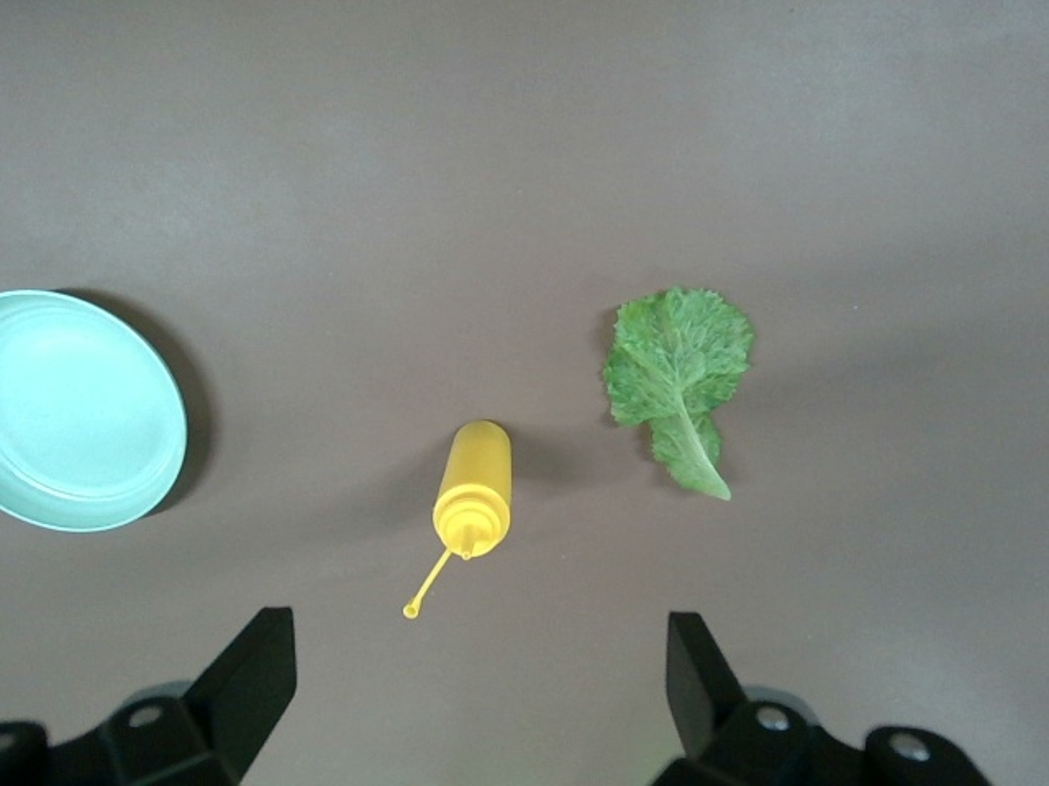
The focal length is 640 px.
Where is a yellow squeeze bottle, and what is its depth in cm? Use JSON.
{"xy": [471, 508], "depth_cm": 38.3}
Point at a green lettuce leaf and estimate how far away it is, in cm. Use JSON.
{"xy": [676, 364], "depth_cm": 48.5}
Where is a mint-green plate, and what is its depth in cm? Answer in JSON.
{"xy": [92, 416], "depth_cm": 51.2}
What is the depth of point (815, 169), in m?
0.47
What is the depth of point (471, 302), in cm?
49.3
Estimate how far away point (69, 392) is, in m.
0.51
